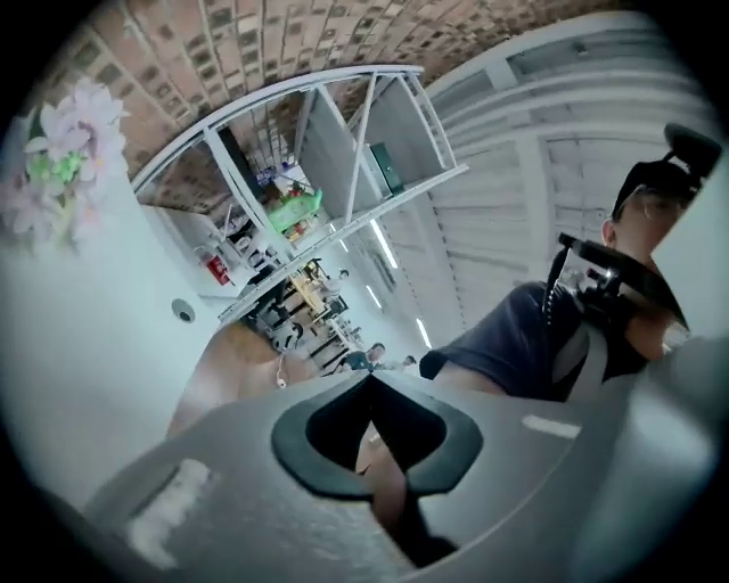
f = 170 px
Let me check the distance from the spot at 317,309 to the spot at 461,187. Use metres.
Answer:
about 2.988m
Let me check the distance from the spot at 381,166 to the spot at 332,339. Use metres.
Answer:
about 3.662m
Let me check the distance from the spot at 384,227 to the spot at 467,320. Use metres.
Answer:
about 2.949m
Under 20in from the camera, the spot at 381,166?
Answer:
no
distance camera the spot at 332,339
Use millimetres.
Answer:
about 3753mm
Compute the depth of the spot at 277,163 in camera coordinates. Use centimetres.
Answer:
about 107.6cm
